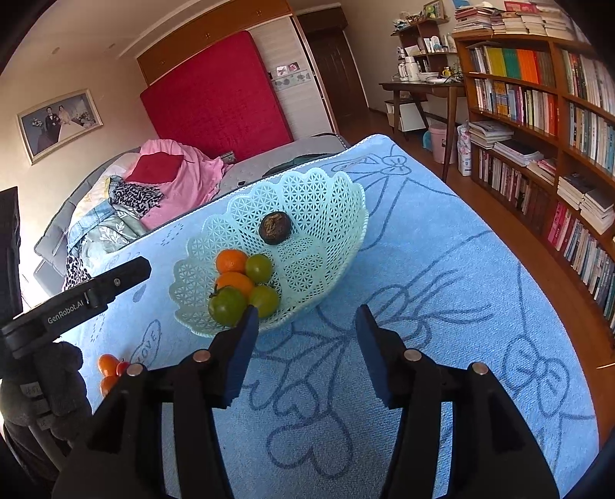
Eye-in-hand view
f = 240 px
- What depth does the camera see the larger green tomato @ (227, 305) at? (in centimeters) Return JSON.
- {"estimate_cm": 18.4}
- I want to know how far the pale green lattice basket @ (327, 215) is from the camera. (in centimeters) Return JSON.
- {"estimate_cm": 26.4}
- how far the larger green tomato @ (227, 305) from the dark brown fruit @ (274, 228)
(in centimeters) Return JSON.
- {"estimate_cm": 11.8}
